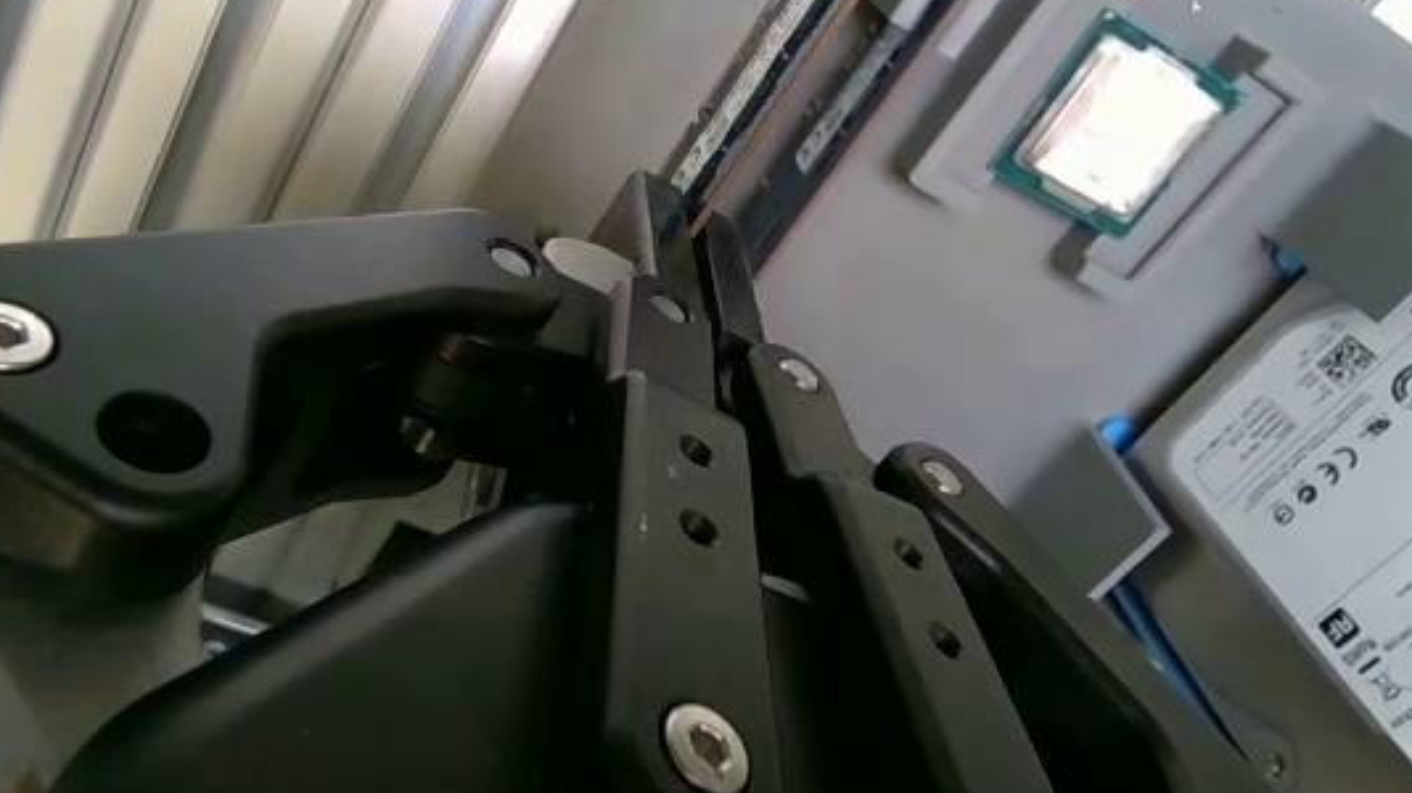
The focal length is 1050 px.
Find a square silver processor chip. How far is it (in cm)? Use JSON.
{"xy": [1130, 114], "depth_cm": 20.5}
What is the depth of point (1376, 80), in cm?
21.6
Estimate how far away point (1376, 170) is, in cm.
21.5
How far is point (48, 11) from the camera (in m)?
0.201
